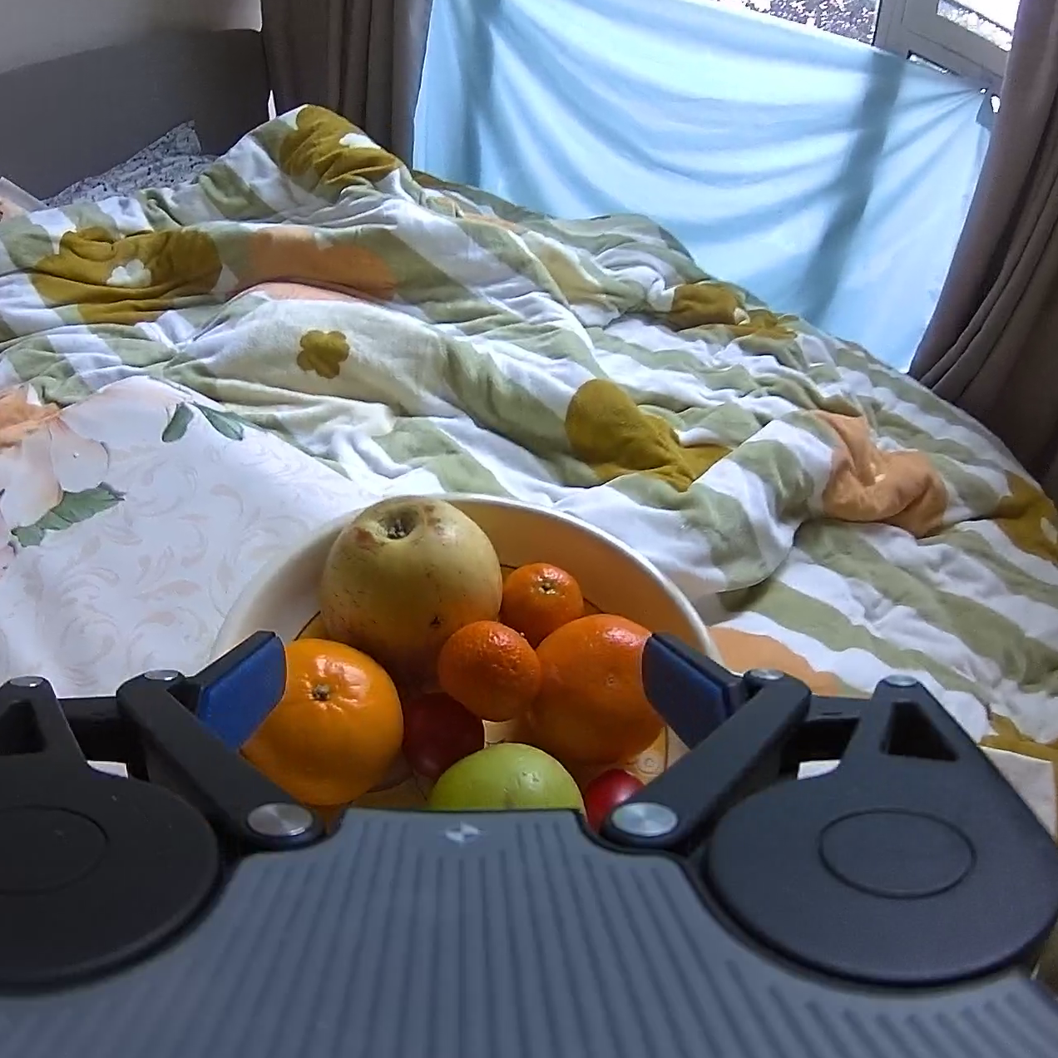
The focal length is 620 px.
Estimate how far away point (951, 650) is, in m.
0.476
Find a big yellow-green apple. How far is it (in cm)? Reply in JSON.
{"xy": [408, 576], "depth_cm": 21.2}
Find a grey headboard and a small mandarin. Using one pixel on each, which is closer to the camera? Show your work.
Grey headboard: pixel (33, 139), depth ≈ 87.1 cm
Small mandarin: pixel (489, 670), depth ≈ 19.7 cm
Compare the depths: 19.7 < 87.1
Answer: small mandarin
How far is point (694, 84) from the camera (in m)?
1.027
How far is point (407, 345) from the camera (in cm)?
69.9
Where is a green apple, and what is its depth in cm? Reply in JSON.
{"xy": [505, 780], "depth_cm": 16.9}
